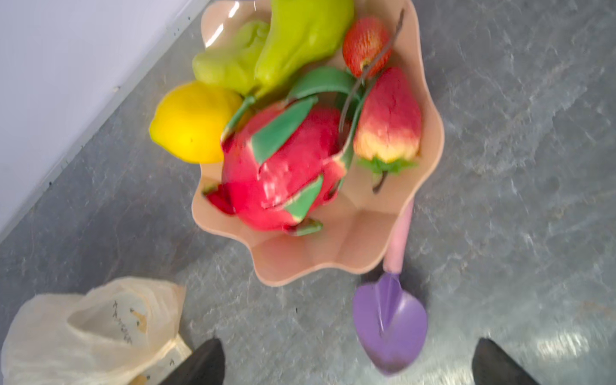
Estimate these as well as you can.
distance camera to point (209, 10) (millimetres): 273
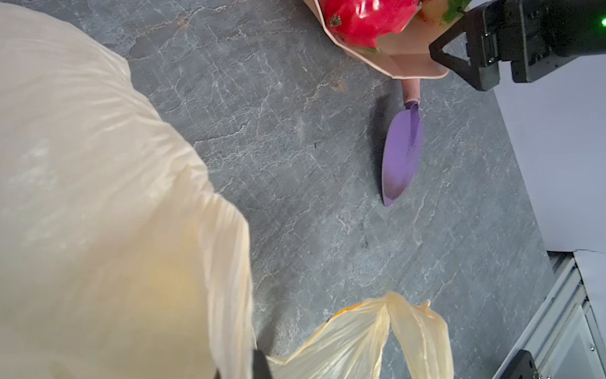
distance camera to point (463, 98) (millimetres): 538
